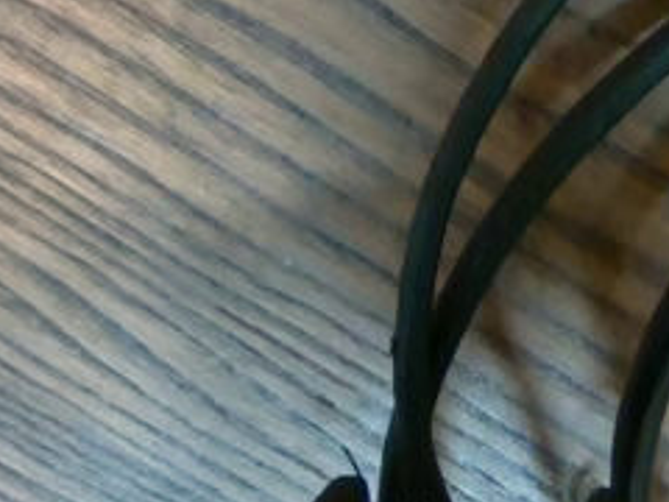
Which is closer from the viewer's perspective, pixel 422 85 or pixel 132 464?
pixel 422 85

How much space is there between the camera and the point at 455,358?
11.5 centimetres

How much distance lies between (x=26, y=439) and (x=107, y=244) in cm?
3.2

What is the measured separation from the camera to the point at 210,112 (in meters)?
0.11

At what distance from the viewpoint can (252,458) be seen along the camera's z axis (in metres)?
0.13

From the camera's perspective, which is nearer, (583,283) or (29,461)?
(583,283)

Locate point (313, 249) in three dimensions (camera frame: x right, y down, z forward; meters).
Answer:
(-0.002, 0.000, 0.116)

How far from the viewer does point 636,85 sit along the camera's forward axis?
98mm

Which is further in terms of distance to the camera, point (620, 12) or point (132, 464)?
point (132, 464)

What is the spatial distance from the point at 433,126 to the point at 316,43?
17mm

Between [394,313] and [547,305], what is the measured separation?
19 millimetres

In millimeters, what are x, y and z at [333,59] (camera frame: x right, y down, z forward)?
(0, -23, 108)

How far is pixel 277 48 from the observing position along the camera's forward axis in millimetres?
110

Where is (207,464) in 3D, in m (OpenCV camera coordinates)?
(-0.017, 0.029, 0.129)

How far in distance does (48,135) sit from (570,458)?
78 millimetres

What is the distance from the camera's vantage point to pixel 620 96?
0.10m

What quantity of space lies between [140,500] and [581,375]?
0.06 meters

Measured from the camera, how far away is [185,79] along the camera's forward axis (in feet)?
0.37

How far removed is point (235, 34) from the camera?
111mm

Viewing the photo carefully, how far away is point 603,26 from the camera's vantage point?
0.324 ft
